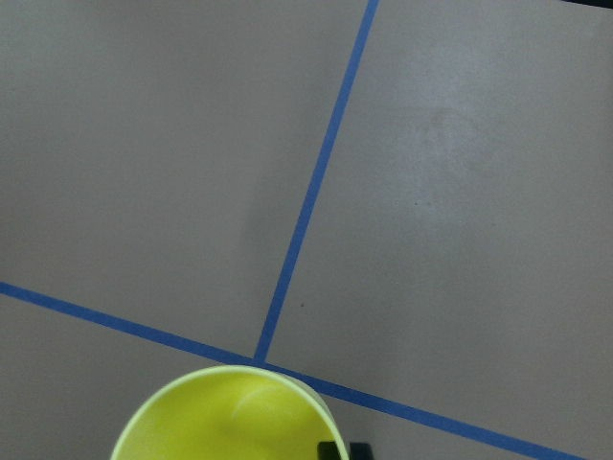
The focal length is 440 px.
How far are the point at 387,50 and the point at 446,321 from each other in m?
0.25

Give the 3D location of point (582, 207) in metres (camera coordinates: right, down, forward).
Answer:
(0.233, -0.018, 0.373)

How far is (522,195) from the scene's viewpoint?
37.7 cm

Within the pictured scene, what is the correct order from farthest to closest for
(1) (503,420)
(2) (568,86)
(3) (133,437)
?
(2) (568,86), (1) (503,420), (3) (133,437)

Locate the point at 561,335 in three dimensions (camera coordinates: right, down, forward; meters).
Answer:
(0.202, 0.085, 0.349)

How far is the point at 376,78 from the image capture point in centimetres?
40.9

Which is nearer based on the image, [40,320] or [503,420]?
[503,420]

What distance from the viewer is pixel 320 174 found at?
1.275ft

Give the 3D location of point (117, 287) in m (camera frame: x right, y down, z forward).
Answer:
(-0.159, 0.050, 0.371)

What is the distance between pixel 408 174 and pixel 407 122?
5.0cm

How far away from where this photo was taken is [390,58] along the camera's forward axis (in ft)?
1.36

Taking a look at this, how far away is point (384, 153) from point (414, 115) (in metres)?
0.05

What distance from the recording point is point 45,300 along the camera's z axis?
0.37m

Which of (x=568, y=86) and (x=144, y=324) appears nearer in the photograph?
(x=144, y=324)

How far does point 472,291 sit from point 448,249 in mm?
39

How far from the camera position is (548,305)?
13.99 inches

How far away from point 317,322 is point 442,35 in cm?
29.1

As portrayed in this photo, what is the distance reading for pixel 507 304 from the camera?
357 mm

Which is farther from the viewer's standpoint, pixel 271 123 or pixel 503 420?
pixel 271 123

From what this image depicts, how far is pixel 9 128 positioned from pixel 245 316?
0.934ft

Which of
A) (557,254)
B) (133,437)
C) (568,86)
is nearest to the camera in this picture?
(133,437)

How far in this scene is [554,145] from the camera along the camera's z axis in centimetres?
38.7

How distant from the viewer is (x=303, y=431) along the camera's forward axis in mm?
212
